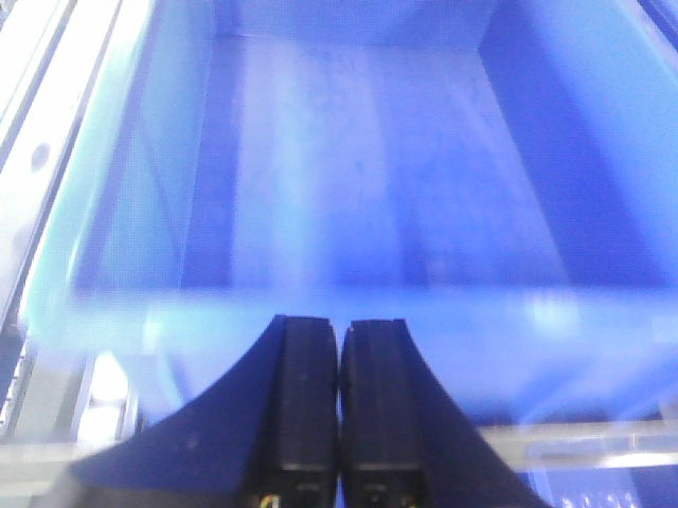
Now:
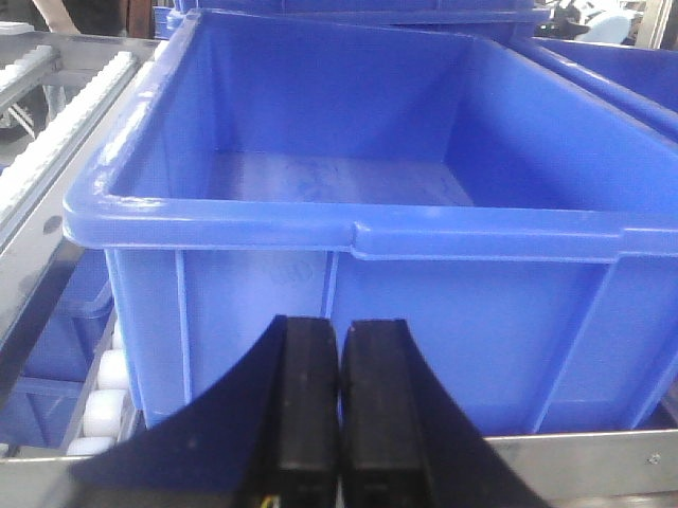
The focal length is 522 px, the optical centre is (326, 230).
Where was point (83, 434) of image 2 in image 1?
[95, 401]
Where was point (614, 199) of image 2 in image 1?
[660, 186]
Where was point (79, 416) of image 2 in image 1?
[91, 381]
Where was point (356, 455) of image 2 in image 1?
on the gripper
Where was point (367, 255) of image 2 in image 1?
hidden
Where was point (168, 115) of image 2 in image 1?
[148, 84]
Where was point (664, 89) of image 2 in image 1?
out of view
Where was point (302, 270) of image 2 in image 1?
hidden
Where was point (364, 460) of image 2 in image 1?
on the gripper
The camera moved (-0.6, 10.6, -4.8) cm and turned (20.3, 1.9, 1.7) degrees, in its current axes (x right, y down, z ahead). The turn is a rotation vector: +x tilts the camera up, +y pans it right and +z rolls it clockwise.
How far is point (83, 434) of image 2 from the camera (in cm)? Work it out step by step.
Match in image 1: (95, 401)
Lens distortion: small
Without the rotation = (95, 401) rotated by (-20.3, -1.9, -1.7) degrees = (30, 660)
Disparity in y = 660 - 434 = 226 px
Pixels from centre = 660 - 230 = 430 px
Depth = (focal length * move down - pixels from centre * move ahead) / disparity = (522 * 10.6 - 430 * (-4.8)) / 226 = (5533.2 - (-2064)) / 226 = 7597.2 / 226 = 33.6 cm
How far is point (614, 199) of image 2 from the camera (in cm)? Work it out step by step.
Match in image 1: (660, 186)
Lens distortion: small
Without the rotation = (660, 186) rotated by (-20.3, -1.9, -1.7) degrees = (647, 364)
Disparity in y = 364 - 199 = 165 px
Pixels from centre = 364 - 230 = 134 px
Depth = (focal length * move down - pixels from centre * move ahead) / disparity = (522 * 10.6 - 134 * (-4.8)) / 165 = (5533.2 - (-643.2)) / 165 = 6176.4 / 165 = 37.4 cm
